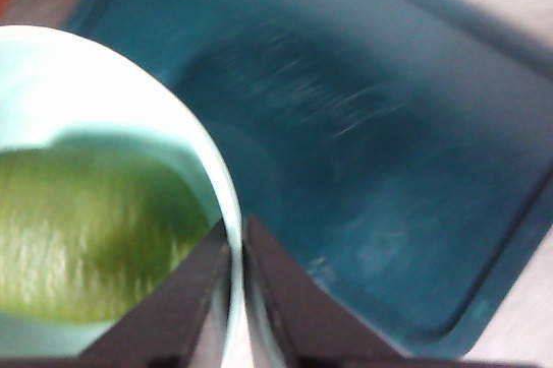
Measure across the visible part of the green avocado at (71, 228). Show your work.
Physical span ~ 4.8 cm
Endpoints: (65, 322), (77, 148)
Apparent span = sqrt((77 - 65)**2 + (322 - 148)**2) = 174 px
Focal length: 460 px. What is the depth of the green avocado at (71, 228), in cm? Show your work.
Depth = focal length * physical span / apparent span = 460 * 4.8 / 174 = 12.7 cm
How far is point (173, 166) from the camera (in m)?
0.140
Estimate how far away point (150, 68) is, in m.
0.256
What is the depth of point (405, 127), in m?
0.233
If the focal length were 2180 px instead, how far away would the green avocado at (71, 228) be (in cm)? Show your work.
Depth = focal length * physical span / apparent span = 2180 * 4.8 / 174 = 60.1 cm
